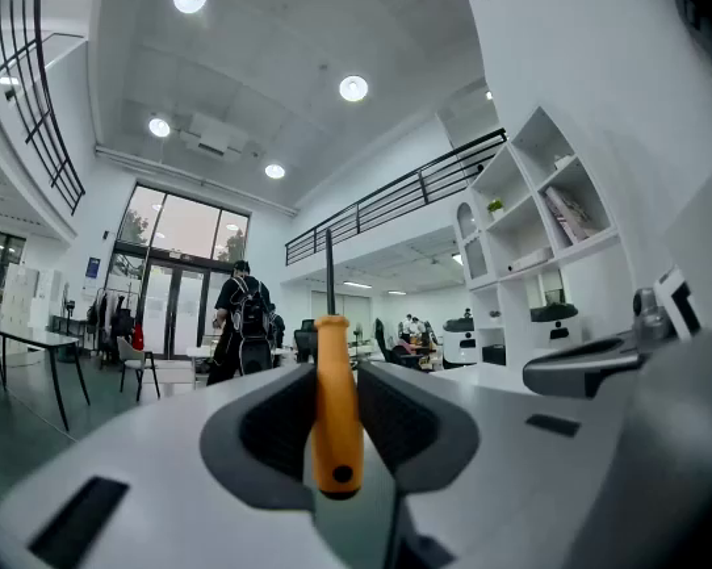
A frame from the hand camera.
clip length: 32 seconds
**Question:** Is it more than 0.26 m from the camera to the orange handle at [334, 393]?
**Answer:** No

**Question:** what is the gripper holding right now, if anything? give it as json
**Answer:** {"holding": "screwdriver"}

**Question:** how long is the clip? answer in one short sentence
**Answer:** the clip is 32 seconds long.

**Question:** Check whether the distance from the camera to point [284, 188] exceeds 10 m.
**Answer:** No

**Question:** What depth would a depth sensor at the camera report for point [390, 149]?
**Answer:** 3.94 m

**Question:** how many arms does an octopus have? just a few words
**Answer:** it has eight arms

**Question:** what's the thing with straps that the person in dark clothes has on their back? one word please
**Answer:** backpack

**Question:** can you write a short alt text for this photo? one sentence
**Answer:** a wide-angle view from a gripper in a bright, high-ceilinged workspace with a balcony and white shelves.

